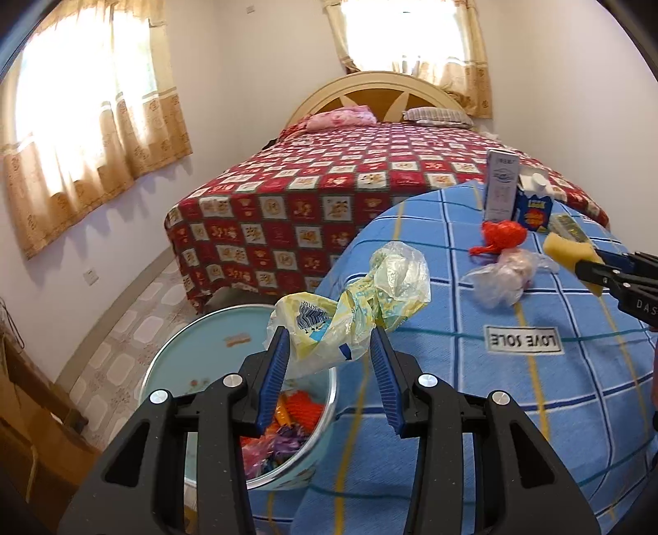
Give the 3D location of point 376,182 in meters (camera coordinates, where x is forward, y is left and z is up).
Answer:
(0.644, -0.125, 0.234)

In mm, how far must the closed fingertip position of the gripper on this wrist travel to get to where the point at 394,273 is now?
68

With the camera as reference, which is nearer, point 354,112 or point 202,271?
point 202,271

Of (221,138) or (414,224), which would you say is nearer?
(414,224)

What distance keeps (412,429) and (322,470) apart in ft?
0.532

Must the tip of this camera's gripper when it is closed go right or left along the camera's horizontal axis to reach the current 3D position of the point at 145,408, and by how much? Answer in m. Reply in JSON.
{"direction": "left", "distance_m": 0.055}

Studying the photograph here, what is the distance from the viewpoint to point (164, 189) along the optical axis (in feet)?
5.207

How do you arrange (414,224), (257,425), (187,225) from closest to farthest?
1. (257,425)
2. (414,224)
3. (187,225)

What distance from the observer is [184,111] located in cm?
160.8

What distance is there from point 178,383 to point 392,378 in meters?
0.307

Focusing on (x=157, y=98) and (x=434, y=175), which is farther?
(x=157, y=98)

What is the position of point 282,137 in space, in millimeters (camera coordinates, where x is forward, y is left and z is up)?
(1992, 412, 1174)

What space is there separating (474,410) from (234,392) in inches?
3.01

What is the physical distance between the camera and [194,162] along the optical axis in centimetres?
187.2

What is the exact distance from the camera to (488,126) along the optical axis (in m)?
1.907

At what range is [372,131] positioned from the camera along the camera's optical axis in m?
1.640

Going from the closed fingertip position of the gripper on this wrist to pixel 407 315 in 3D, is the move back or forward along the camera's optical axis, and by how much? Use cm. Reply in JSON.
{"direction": "forward", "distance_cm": 2.2}

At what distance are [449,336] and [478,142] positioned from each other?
1.402 metres

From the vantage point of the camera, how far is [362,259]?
326mm

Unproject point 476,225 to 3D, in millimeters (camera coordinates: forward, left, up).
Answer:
(371, -248, 76)

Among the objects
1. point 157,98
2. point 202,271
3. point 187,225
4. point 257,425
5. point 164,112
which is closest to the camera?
point 257,425

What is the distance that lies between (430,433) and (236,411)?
2.18 inches

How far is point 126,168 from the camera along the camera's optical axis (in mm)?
1117

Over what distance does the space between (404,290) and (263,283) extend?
2.813 ft

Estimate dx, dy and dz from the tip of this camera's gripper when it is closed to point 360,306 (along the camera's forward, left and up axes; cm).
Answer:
(1.5, -1.8, 1.4)

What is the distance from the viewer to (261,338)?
323mm

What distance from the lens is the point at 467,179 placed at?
592 mm
